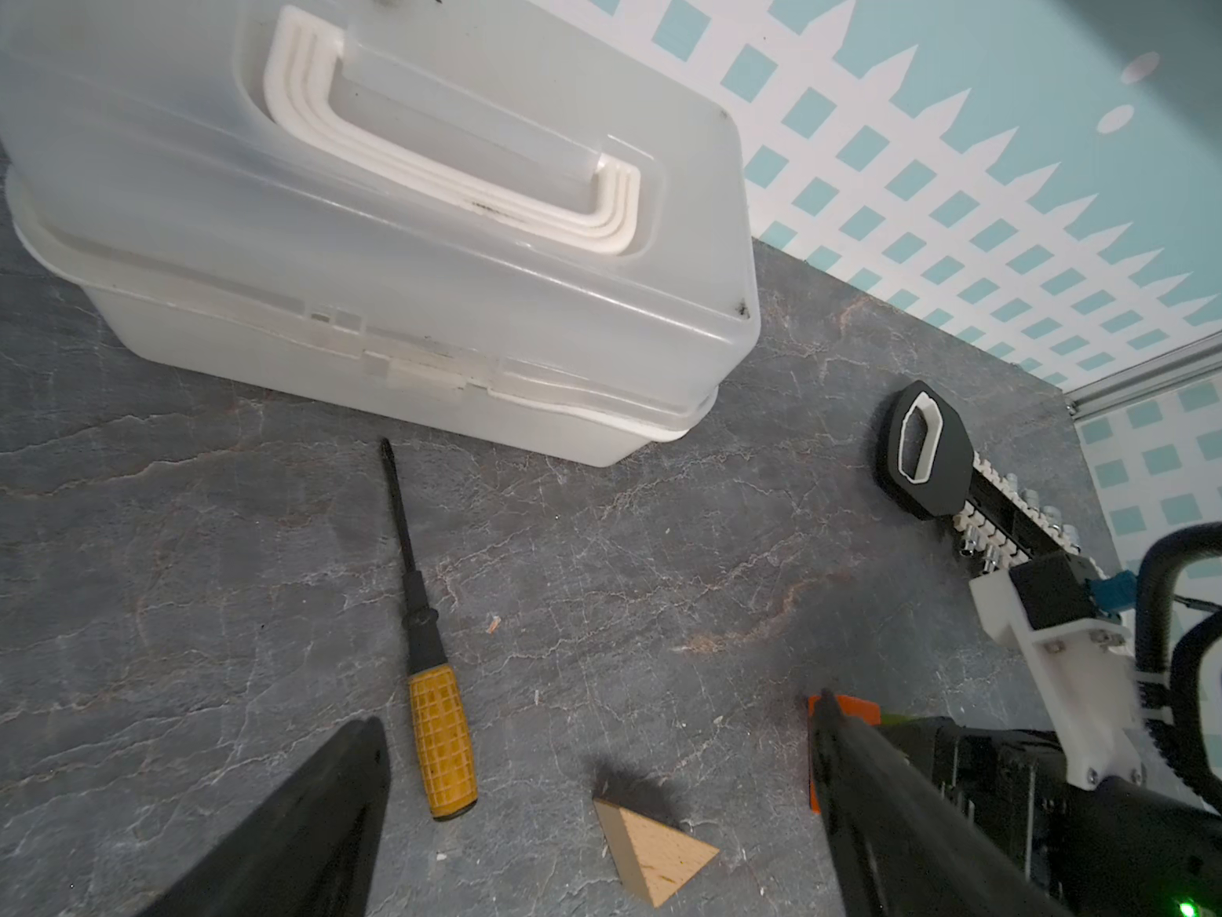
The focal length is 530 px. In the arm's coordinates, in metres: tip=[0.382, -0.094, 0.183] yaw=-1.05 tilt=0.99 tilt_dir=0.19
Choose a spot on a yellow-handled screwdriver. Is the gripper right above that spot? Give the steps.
Yellow-handled screwdriver: at (443, 737)
Spot straight below the gripper: (431, 738)
Gap right in the image ≈ 0.005 m
Gap up in the image ≈ 0.001 m
Image right, in the arm's axes = (cos(yaw), sin(yaw)) = (cos(-1.05), sin(-1.05)) = (0.498, -0.867)
Image up, in the arm's axes = (-sin(yaw), cos(yaw)) = (0.867, 0.498)
Move = gap right · image right + gap up · image up = 0.005 · (0.498, -0.867) + 0.001 · (0.867, 0.498) = (0.003, -0.004) m
New position = tip + move = (0.382, -0.094) + (0.003, -0.004) = (0.385, -0.098) m
Distance to move = √(0.003² + (-0.004)²) = 0.005 m
Lined up (within 0.02 m)? 0.005 < 0.02, so yes
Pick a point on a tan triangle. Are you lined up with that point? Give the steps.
Tan triangle: at (658, 855)
Spot straight below the gripper: (431, 738)
Gap right in the image ≈ 0.103 m
Gap up in the image ≈ -0.044 m
Image right, in the arm's axes = (cos(yaw), sin(yaw)) = (cos(-1.05), sin(-1.05)) = (0.498, -0.867)
Image up, in the arm's axes = (-sin(yaw), cos(yaw)) = (0.867, 0.498)
Move = gap right · image right + gap up · image up = 0.103 · (0.498, -0.867) + (-0.044) · (0.867, 0.498) = (0.013, -0.111) m
New position = tip + move = (0.382, -0.094) + (0.013, -0.111) = (0.395, -0.205) m
Distance to move = √(0.013² + (-0.111)²) = 0.112 m
Lined up (within 0.02 m)? 0.112 ≥ 0.02, so no
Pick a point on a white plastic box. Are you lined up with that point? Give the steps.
White plastic box: at (395, 207)
Spot straight below the gripper: (431, 738)
Gap right in the image ≈ -0.051 m
Gap up in the image ≈ 0.141 m
Image right, in the arm's axes = (cos(yaw), sin(yaw)) = (cos(-1.05), sin(-1.05)) = (0.498, -0.867)
Image up, in the arm's axes = (-sin(yaw), cos(yaw)) = (0.867, 0.498)
Move = gap right · image right + gap up · image up = -0.051 · (0.498, -0.867) + 0.141 · (0.867, 0.498) = (0.097, 0.114) m
New position = tip + move = (0.382, -0.094) + (0.097, 0.114) = (0.479, 0.020) m
Distance to move = √(0.097² + 0.114²) = 0.150 m
Lined up (within 0.02 m)? 0.150 ≥ 0.02, so no
